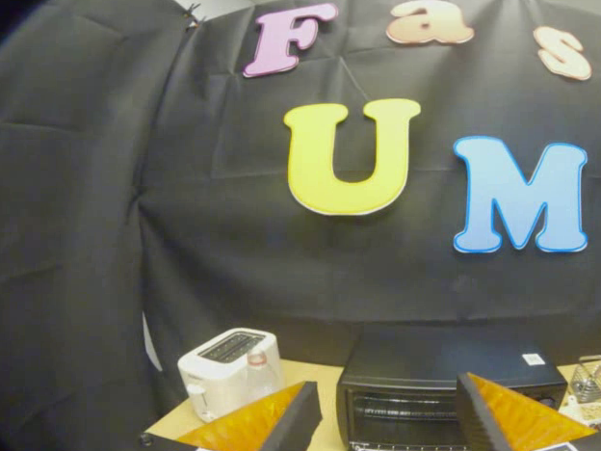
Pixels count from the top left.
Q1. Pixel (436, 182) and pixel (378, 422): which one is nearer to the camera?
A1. Pixel (378, 422)

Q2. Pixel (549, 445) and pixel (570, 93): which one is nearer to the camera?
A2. Pixel (549, 445)

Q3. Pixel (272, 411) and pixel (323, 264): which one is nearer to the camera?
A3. Pixel (272, 411)

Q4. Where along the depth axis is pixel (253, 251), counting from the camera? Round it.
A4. Around 86 centimeters

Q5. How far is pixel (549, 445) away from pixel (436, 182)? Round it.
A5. Around 72 centimeters

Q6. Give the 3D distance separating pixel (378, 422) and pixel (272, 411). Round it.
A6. Around 49 centimeters

